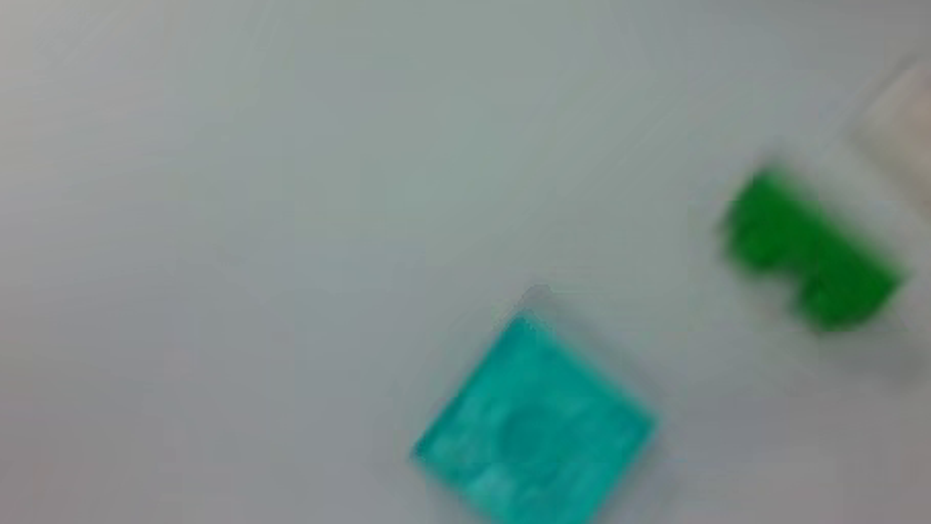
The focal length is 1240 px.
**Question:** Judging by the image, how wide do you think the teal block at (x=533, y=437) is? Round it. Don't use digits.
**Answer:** Three centimetres.

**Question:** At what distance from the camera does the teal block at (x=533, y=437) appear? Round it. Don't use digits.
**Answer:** Twenty-two centimetres.

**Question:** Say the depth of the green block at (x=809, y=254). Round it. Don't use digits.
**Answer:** Twenty-two centimetres.

